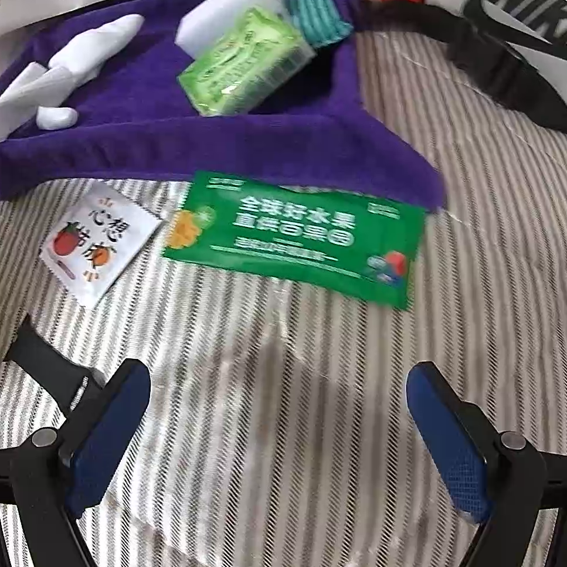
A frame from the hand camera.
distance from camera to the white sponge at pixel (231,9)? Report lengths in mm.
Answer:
207 millimeters
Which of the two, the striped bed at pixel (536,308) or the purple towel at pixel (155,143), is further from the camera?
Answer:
The purple towel
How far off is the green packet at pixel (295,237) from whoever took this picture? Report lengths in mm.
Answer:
173 millimeters
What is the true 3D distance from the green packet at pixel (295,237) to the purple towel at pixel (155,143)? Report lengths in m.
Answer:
0.093 meters
